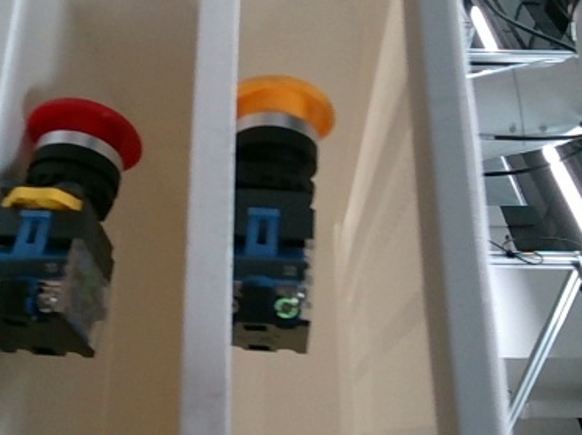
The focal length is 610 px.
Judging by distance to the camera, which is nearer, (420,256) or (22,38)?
(420,256)

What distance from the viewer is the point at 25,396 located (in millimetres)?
187

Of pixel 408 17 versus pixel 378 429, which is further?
pixel 378 429

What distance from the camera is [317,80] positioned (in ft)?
0.873

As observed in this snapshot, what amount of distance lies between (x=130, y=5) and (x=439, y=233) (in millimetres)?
155

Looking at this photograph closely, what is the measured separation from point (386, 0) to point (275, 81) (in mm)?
79

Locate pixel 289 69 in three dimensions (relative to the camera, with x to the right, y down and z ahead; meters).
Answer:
(-0.001, -0.063, 0.259)

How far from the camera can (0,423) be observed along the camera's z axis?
0.554 ft

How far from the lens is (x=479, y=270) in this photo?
14.7cm

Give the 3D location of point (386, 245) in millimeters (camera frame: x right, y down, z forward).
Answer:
(40, 12, 259)

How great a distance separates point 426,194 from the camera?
0.159 m

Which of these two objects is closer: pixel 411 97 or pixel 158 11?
pixel 411 97

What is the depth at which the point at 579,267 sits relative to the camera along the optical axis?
71.29 inches

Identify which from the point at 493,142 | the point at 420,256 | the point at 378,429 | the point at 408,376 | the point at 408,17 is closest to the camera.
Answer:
the point at 420,256

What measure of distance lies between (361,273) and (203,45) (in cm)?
19.0

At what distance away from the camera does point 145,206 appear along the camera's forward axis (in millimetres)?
274

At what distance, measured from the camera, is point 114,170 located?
0.193 m

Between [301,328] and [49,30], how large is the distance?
13.8 cm

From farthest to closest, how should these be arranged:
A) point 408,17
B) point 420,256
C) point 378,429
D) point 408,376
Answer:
1. point 378,429
2. point 408,376
3. point 408,17
4. point 420,256

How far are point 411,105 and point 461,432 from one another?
0.292 ft

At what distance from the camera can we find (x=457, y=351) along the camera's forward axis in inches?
5.52

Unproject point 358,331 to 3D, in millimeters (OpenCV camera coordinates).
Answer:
(41, 70, 369)
